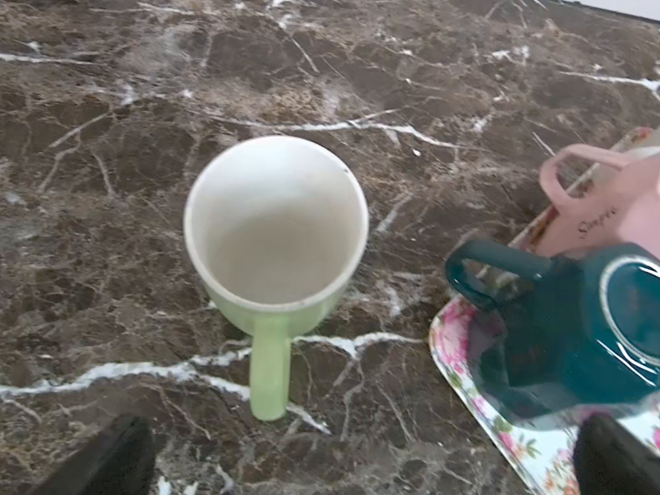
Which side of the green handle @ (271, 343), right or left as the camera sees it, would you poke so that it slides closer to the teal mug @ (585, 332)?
Left.
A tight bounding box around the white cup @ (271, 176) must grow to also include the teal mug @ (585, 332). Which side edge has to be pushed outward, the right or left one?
Right.
